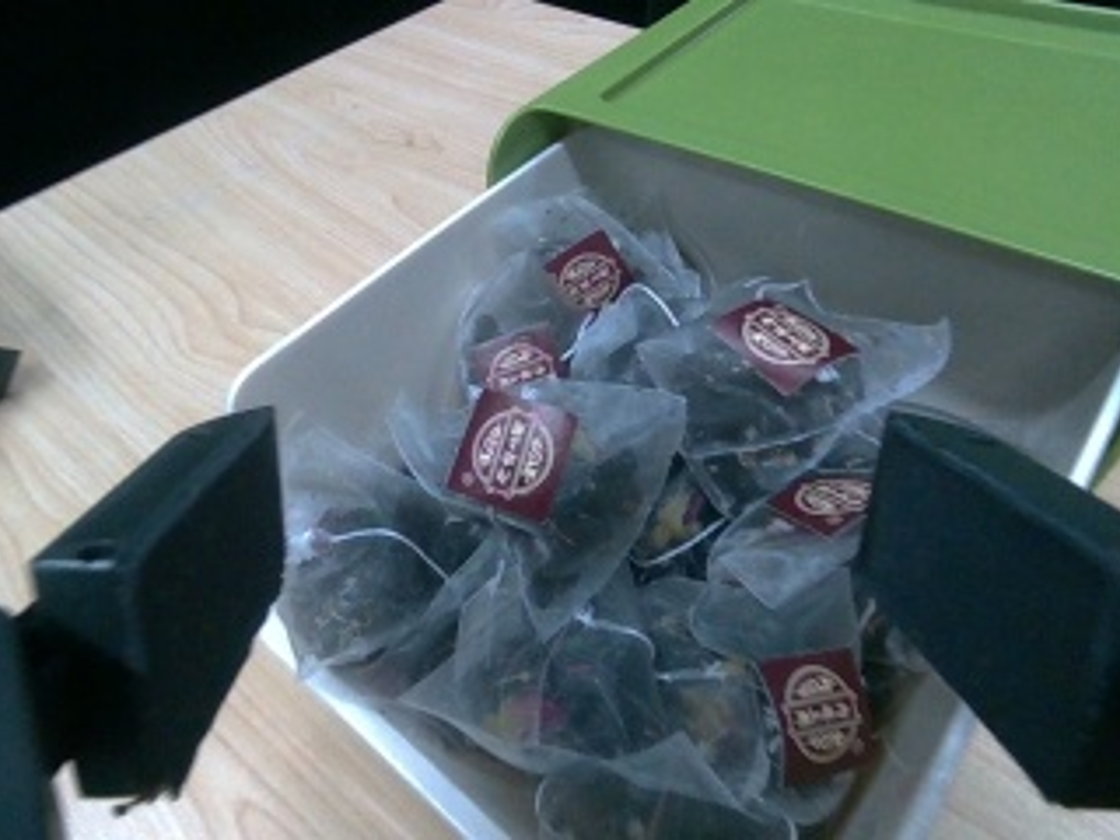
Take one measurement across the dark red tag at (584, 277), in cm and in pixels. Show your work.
True size: about 1.6 cm
Edge pixels: (562, 293), (617, 256)
Apparent size = sqrt((617 - 562)^2 + (293 - 256)^2) = 66 px
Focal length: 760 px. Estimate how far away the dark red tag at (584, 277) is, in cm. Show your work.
Depth = focal length * true size / apparent size = 760 * 1.6 / 66 = 18.4 cm
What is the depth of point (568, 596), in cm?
15.1
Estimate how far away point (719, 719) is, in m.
0.130
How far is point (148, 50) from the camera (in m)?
0.764
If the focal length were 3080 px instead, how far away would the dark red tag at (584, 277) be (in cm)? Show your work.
Depth = focal length * true size / apparent size = 3080 * 1.6 / 66 = 74.7 cm
